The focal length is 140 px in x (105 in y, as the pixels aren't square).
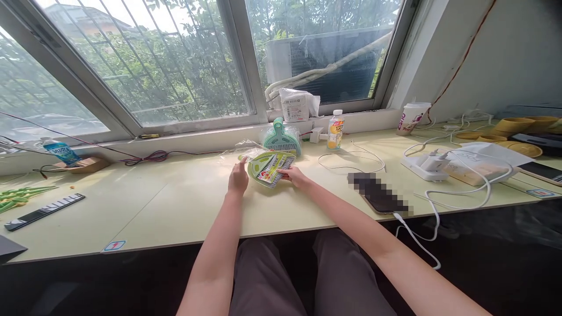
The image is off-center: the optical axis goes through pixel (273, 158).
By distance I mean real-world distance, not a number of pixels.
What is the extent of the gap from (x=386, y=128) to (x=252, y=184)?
911mm

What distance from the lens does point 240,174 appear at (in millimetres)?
412

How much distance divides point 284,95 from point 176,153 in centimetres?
71.5

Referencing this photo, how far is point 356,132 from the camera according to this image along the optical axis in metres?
0.83

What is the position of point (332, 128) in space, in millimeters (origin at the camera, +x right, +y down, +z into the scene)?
(246, -166, 580)

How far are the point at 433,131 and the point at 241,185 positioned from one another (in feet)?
3.30

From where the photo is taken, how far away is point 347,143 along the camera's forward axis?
2.268 feet

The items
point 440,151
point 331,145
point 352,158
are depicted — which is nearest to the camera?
point 440,151

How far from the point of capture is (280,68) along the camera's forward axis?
2.572 ft

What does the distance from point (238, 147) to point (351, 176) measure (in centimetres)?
42.2

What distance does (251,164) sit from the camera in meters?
0.50

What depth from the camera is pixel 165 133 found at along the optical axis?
79.1 centimetres

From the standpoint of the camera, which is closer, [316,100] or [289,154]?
[289,154]

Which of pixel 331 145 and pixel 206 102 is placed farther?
pixel 206 102

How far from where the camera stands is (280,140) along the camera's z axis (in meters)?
0.61

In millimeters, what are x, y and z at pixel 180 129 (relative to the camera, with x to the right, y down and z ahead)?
(-527, -220, 791)

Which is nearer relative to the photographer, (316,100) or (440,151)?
(440,151)

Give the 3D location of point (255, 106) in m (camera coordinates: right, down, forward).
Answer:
(-0.094, -0.367, 0.737)

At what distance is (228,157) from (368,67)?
0.91 meters

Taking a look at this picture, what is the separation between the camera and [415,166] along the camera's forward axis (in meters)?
0.45

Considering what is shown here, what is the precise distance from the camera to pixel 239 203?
377 mm

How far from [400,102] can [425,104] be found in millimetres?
135

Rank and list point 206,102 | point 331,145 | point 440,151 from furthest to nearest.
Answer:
point 206,102 → point 331,145 → point 440,151
